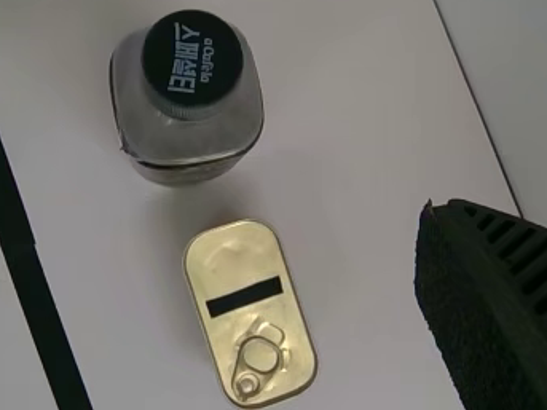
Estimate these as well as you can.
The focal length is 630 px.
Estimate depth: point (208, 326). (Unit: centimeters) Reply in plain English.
Along the camera's viewing axis, point (208, 326) is 34.3 cm out.

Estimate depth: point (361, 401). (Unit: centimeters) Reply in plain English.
Along the camera's viewing axis, point (361, 401) is 39.9 cm out.

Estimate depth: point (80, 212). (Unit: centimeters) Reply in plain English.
Along the camera's viewing axis, point (80, 212) is 37.9 cm out.

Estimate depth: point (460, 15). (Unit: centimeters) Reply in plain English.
Along the camera's viewing axis, point (460, 15) is 41.4 cm out.

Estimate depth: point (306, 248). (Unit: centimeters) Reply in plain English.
Along the camera's viewing axis, point (306, 248) is 40.2 cm out.

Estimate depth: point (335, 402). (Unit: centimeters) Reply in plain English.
Along the camera's viewing axis, point (335, 402) is 39.7 cm out.

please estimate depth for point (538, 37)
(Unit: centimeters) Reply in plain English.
The distance between the lens and point (538, 37) is 35.3 cm.

